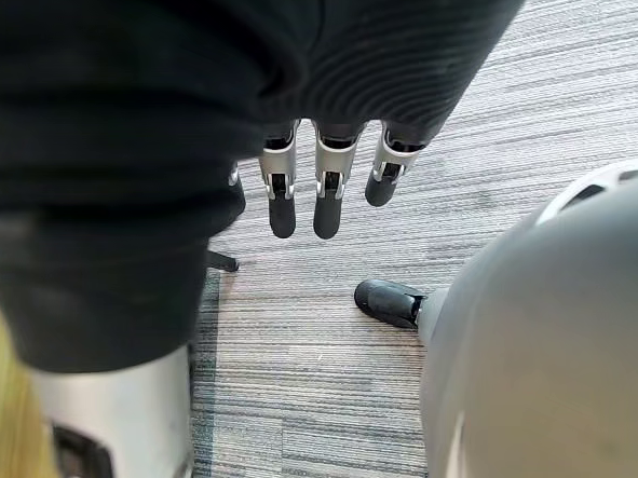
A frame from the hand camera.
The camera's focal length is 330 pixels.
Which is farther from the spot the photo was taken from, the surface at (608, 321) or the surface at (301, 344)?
The surface at (301, 344).

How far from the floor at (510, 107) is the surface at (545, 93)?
5.2 centimeters.

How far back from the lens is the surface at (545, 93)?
52.9 centimeters.

